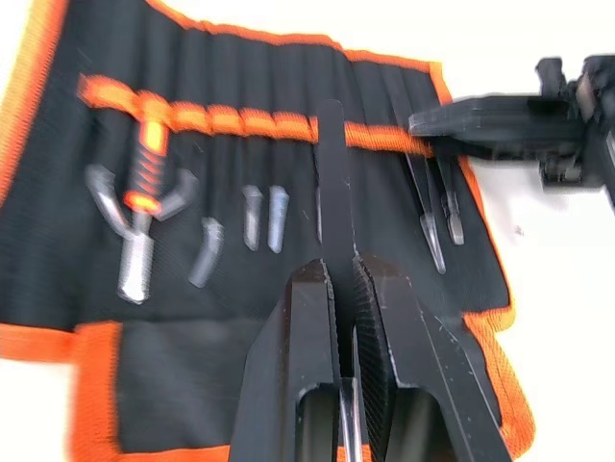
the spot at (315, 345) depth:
0.06 metres
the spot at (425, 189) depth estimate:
0.19 metres
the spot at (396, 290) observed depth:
0.07 metres
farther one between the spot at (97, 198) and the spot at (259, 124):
the spot at (259, 124)
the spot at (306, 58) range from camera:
0.20 metres
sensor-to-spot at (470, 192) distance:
0.20 metres
